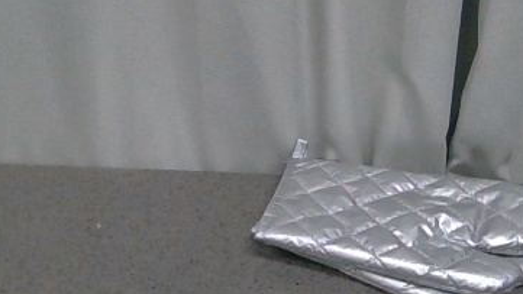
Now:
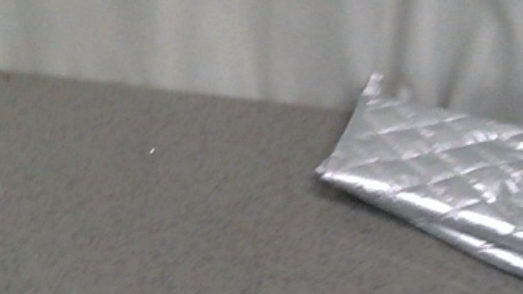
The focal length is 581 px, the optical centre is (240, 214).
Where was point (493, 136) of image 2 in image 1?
[410, 187]
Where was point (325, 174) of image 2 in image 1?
[257, 234]
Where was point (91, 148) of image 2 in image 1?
[41, 228]
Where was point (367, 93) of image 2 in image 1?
[295, 156]
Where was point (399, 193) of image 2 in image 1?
[325, 245]
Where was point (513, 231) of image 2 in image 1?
[429, 270]
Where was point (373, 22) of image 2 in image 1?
[293, 93]
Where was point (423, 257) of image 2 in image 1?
out of view
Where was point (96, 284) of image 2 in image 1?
out of view
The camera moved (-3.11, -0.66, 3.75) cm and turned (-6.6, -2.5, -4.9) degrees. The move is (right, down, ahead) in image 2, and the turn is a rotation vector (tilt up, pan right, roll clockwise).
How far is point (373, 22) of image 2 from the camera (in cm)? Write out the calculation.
Same point in image 1: (293, 93)
Lens distortion: small
With the camera's turn undone = (293, 93) rotated by (6.6, 2.5, 4.9) degrees = (334, 27)
Parallax in x = 334 − 373 = -39 px
Pixels from centre = 334 − 240 = 94 px
Depth = (focal length × move right − pixels from centre × move ahead) / parallax = (581 × (-3.11) − 94 × 3.75) / (-39) = (-1806.91 − 352.5) / (-39) = -2159.41 / (-39) = 55.4 cm
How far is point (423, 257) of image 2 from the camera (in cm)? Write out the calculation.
Same point in image 1: out of view, so can't triangulate
Depth by eye ≈ 45.2 cm
